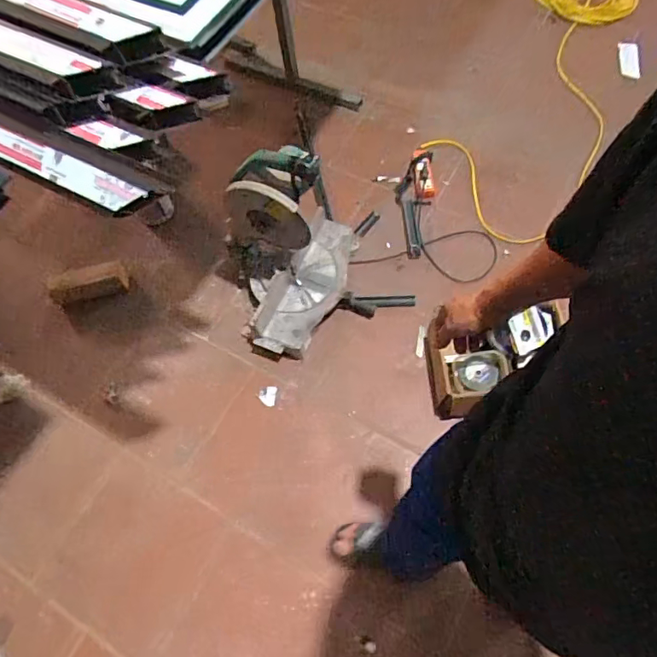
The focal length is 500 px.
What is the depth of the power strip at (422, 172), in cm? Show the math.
Edge pixels: (420, 149), (424, 202)
Real size ≈ 19.0 cm
Size in pixels = √((424 - 420)² + (202 - 149)²) = 53 px
Distance = focal length × real size / size in pixels = 500 × 19.0 / 53 = 179.2 cm
